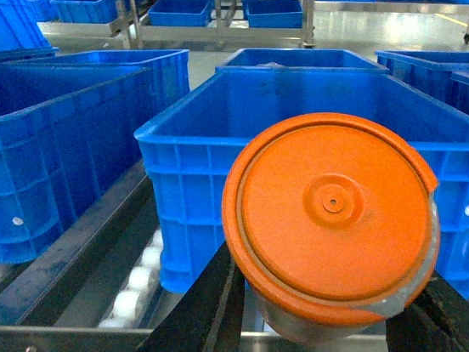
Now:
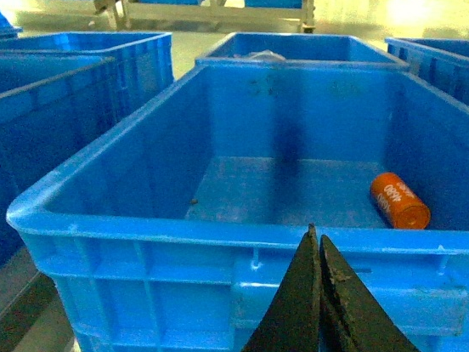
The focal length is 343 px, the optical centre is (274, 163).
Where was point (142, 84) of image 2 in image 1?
[166, 92]
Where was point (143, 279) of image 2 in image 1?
[209, 174]
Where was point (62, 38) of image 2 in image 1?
[94, 56]
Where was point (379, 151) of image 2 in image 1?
hidden
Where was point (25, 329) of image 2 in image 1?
[105, 252]
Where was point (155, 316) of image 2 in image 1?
[215, 199]
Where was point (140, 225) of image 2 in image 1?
[210, 139]
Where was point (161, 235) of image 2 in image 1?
[223, 142]
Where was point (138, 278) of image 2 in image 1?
[207, 173]
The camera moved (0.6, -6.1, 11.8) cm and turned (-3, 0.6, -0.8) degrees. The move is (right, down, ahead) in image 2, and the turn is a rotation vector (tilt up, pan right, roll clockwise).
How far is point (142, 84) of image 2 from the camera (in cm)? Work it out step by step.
Match in image 1: (166, 92)
Lens distortion: small
With the camera's turn undone = (166, 92) rotated by (3, -0.6, 0.8) degrees = (162, 71)
Disparity in x = 162 - 142 = 20 px
Pixels from centre = 162 - 274 = -112 px
Depth = (focal length * move right - pixels from centre * move ahead) / disparity = (343 * 0.6 - (-112) * 11.8) / 20 = (205.8 - (-1321.6)) / 20 = 1527.4 / 20 = 76.4 cm
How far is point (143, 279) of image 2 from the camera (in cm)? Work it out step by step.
Match in image 1: (209, 174)
Lens distortion: small
With the camera's turn undone = (209, 174) rotated by (3, -0.6, 0.8) degrees = (205, 155)
Disparity in y = 155 - 279 = -124 px
Pixels from centre = 155 - 163 = -8 px
Depth = (focal length * move down - pixels from centre * move ahead) / disparity = (343 * (-6.1) - (-8) * 11.8) / (-124) = (-2092.3 - (-94.4)) / (-124) = -1997.9 / (-124) = 16.1 cm
